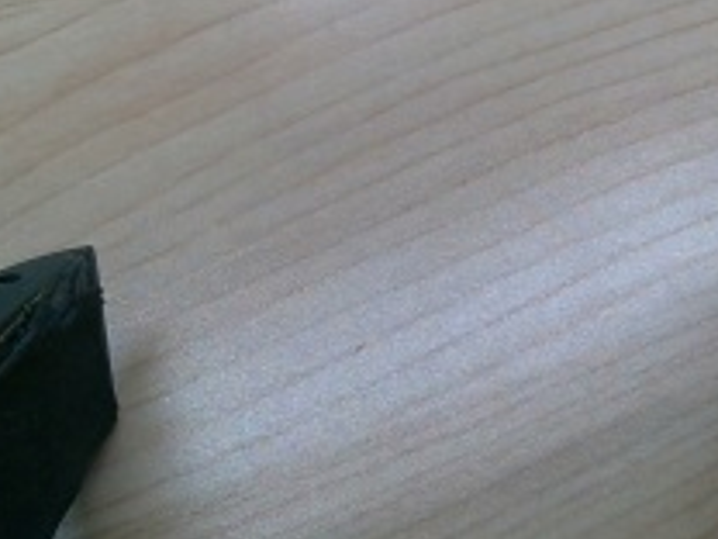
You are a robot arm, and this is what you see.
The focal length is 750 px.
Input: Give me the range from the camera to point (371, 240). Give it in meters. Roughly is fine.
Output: Approximately 0.11 m.
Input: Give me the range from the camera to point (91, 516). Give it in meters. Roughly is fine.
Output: Approximately 0.09 m.
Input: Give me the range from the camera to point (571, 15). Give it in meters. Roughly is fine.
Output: Approximately 0.12 m.
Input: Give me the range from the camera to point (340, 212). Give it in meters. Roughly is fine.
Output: Approximately 0.11 m.
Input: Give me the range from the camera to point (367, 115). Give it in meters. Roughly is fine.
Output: Approximately 0.11 m.
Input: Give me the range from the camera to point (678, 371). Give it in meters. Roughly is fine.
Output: Approximately 0.10 m.
